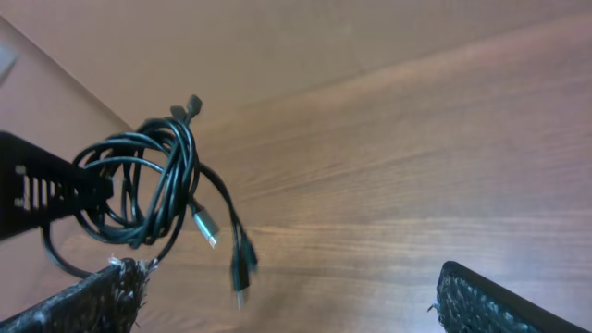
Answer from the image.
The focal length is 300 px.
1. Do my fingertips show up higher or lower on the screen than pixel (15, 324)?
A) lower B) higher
B)
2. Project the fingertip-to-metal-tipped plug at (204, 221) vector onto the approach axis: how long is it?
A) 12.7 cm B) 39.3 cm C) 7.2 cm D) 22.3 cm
A)
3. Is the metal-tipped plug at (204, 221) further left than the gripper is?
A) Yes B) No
A)
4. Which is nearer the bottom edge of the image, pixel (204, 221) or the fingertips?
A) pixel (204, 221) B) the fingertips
B)
